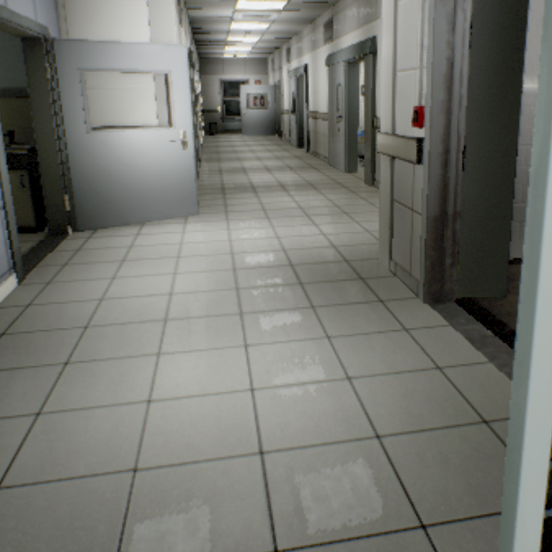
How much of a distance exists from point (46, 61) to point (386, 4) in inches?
141

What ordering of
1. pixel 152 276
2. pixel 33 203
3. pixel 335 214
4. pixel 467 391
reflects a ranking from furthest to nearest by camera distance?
pixel 335 214, pixel 33 203, pixel 152 276, pixel 467 391

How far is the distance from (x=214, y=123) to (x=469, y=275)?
834 inches

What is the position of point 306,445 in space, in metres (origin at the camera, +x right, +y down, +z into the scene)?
(0.14, 0.70, 2.26)

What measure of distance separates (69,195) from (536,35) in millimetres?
4891

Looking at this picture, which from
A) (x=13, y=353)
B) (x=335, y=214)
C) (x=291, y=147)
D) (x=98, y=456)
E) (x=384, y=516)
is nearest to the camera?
(x=384, y=516)

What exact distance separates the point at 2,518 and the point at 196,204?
16.3 feet

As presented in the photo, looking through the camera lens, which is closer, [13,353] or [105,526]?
[105,526]

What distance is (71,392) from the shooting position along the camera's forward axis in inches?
110

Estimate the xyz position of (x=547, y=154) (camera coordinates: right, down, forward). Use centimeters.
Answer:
(55, -24, 99)

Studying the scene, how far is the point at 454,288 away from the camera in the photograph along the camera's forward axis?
3.66m

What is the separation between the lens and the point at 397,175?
4021 millimetres

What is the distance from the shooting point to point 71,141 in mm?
5682

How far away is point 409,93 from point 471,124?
1.85 ft

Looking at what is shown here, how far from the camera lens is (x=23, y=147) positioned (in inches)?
228

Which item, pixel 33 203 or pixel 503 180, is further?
pixel 33 203

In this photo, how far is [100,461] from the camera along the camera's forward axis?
2256 millimetres

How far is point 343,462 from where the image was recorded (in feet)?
7.03

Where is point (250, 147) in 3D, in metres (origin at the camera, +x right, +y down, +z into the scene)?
(-0.75, -4.13, 16.45)

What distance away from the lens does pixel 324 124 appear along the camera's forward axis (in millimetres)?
12095

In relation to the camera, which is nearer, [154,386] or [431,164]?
[154,386]

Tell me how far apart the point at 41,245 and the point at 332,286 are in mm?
3162

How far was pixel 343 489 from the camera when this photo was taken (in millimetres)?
2008
